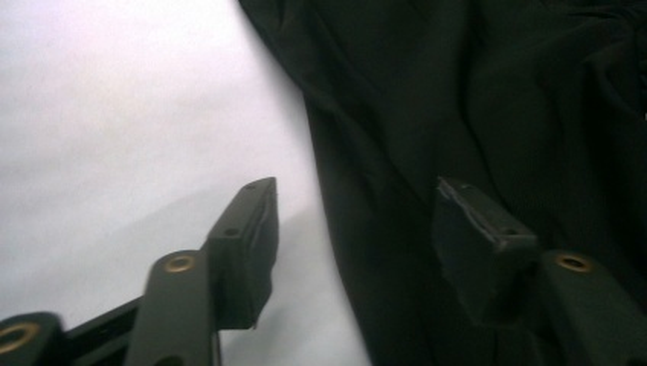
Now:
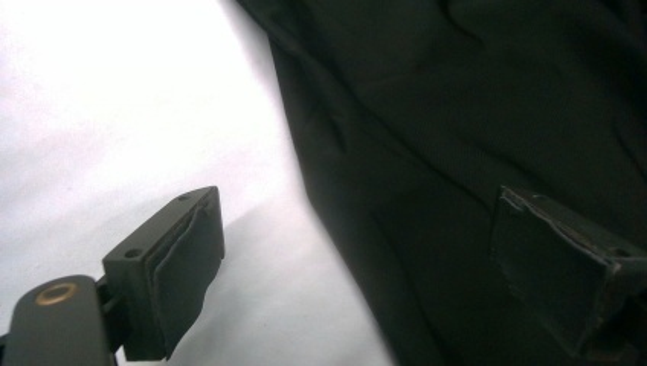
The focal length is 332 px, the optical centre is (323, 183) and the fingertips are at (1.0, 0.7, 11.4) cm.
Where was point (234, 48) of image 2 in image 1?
[268, 101]
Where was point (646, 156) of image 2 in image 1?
out of view
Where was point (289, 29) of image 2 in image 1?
[325, 89]
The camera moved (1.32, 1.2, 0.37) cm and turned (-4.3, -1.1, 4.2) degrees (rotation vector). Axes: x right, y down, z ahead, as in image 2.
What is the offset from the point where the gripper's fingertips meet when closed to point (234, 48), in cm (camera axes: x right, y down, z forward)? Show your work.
In image 1: (268, 101)
Lens distortion: small
Without the rotation = (268, 101) rotated by (4.3, 1.1, -4.2) degrees = (267, 78)
Parallax in x = 267 - 234 = 33 px
Pixels from centre = 267 - 323 = -56 px
Depth = (focal length * move right - pixels from centre * move ahead) / parallax = (332 * 1.32 - (-56) * 0.37) / 33 = (438.24 - (-20.72)) / 33 = 458.96 / 33 = 13.9 cm
Right of the camera = (x - centre x) * depth / focal length = (234 - 323) * 13.9 / 332 = -3.7 cm
Down from the camera = (y - centre y) * depth / focal length = (48 - 183) * 13.9 / 332 = -5.7 cm
Offset = (right, down, depth) - fingertips = (-3.7, -5.7, 13.9) - (1.0, 0.7, 11.4) = (-4.7, -6.4, 2.5) cm
If I closed now, would that point be between the fingertips? no
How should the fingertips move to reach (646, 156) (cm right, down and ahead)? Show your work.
In image 1: out of view, so can't triangulate
Depth: about 15.4 cm
Right of the camera = (x - centre x) * depth / focal length = (646 - 323) * 15.4 / 332 = 15.0 cm
Down from the camera = (y - centre y) * depth / focal length = (156 - 183) * 15.4 / 332 = -1.3 cm
Offset = (right, down, depth) - fingertips = (15.0, -1.3, 15.4) - (1.0, 0.7, 11.4) = (14.0, -2.0, 4.0) cm
If I closed now, would that point be between the fingertips? no
